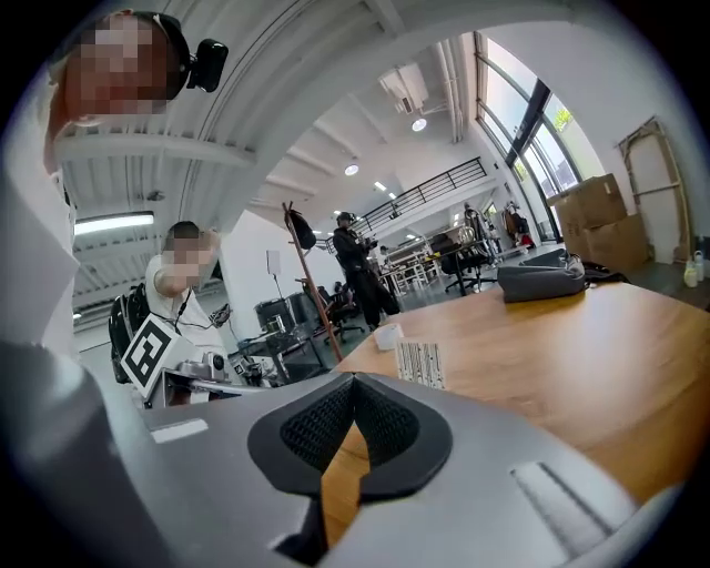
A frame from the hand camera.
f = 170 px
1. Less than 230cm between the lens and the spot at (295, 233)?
yep
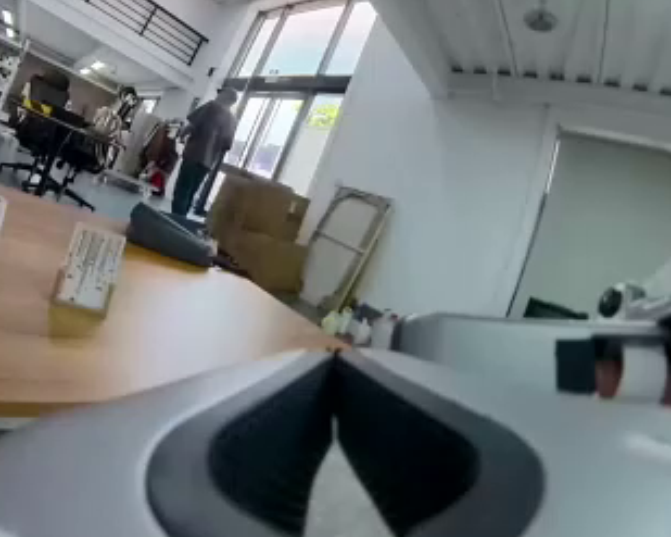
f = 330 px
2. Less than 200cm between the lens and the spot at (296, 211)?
nope
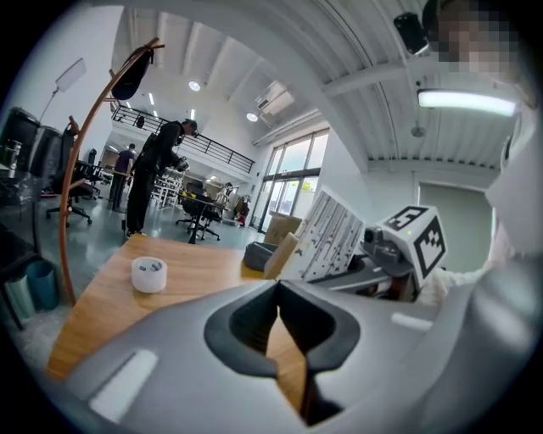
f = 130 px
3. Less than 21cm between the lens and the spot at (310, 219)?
yep
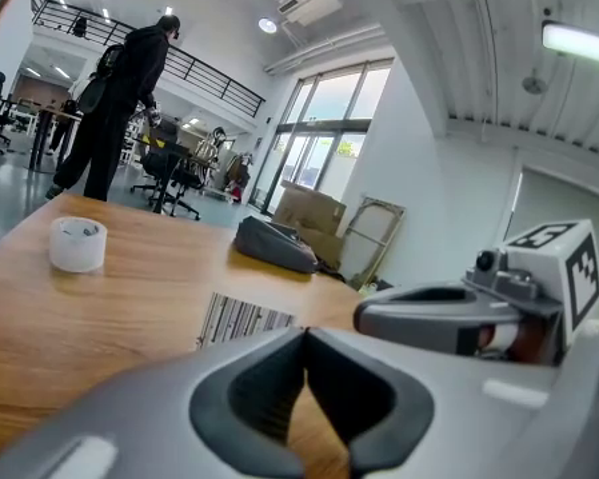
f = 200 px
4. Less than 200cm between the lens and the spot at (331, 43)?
nope
